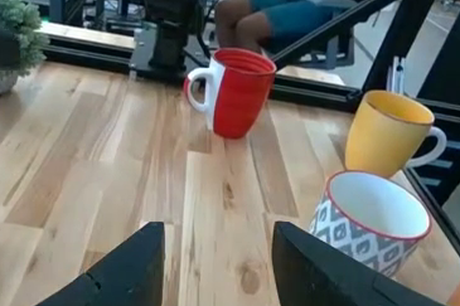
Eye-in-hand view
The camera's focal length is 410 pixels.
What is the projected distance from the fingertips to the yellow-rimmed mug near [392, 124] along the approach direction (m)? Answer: 0.379 meters more.
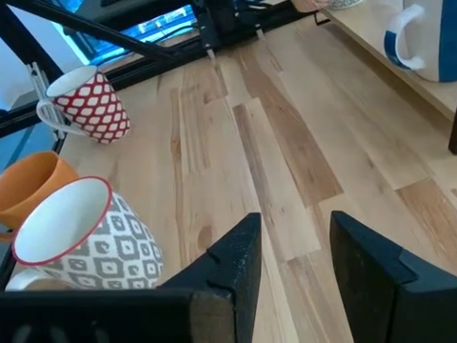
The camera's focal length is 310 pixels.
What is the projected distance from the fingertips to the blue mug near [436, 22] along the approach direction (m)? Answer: 0.200 meters more.
